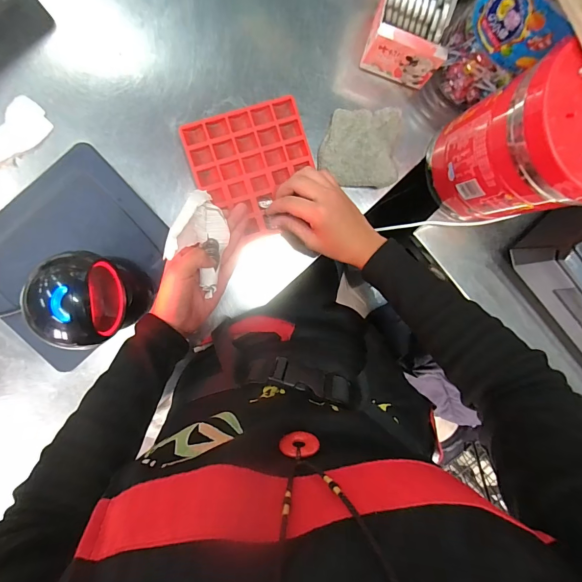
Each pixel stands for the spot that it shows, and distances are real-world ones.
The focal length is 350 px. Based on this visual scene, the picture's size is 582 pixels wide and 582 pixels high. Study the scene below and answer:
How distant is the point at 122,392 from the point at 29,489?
0.11m

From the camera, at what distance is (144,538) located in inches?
6.51

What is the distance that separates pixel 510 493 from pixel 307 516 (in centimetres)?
20.2

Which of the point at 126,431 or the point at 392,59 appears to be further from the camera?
the point at 392,59

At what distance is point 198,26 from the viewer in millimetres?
439

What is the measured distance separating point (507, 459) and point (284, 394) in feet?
0.65

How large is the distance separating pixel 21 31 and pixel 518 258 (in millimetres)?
698

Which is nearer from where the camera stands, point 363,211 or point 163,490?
point 163,490

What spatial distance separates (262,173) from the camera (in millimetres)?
441

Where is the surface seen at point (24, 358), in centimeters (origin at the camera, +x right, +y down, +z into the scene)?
(-34.5, 8.7, 44.4)

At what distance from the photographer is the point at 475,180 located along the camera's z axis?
41.1 centimetres

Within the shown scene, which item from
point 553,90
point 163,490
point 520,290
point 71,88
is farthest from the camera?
point 520,290

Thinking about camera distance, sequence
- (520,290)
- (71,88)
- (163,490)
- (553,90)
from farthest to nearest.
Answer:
1. (520,290)
2. (71,88)
3. (553,90)
4. (163,490)

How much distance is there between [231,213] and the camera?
0.41 m

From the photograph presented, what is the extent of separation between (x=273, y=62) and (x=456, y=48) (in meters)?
0.24

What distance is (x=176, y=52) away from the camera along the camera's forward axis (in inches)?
17.31

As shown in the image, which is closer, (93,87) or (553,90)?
(553,90)

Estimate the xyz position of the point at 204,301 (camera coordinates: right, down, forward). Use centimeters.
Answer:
(-10.0, 1.1, 40.1)

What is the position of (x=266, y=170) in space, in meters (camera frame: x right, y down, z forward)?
(-0.032, -0.152, 0.441)

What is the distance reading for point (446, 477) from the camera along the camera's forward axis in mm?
220

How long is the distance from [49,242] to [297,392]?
366 millimetres

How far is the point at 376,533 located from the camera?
175 mm

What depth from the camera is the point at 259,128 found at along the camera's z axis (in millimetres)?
436
